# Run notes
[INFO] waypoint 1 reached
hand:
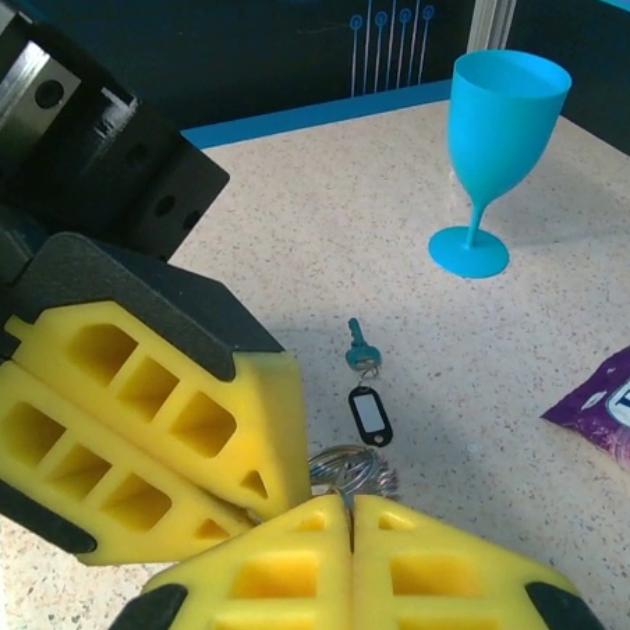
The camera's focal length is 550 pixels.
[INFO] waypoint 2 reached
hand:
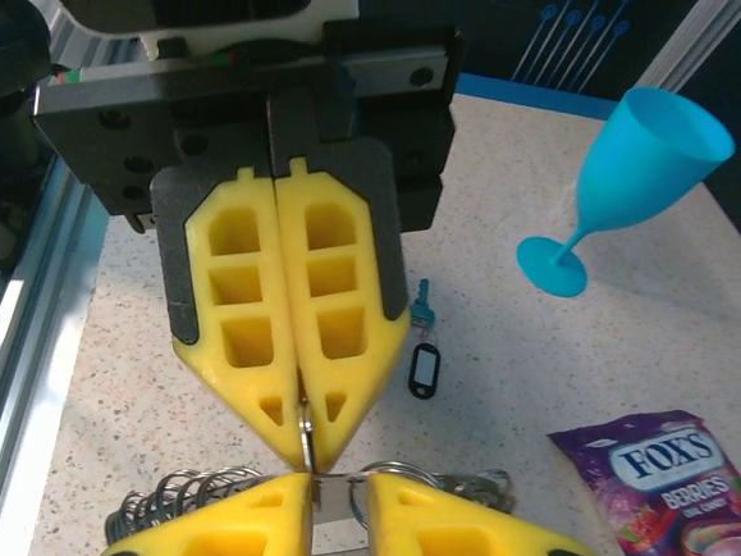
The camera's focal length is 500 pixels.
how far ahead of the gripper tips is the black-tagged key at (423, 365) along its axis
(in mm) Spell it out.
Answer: Two hundred sixty-two millimetres.
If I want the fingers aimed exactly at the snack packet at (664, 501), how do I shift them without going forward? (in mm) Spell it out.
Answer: Right two hundred twenty-two millimetres / down one hundred ninety-one millimetres.
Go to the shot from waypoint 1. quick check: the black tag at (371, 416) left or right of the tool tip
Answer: Right.
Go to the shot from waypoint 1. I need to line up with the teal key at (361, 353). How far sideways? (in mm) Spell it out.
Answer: Right nine millimetres.
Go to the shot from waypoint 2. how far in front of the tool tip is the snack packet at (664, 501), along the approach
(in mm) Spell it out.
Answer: One hundred seventy-eight millimetres.
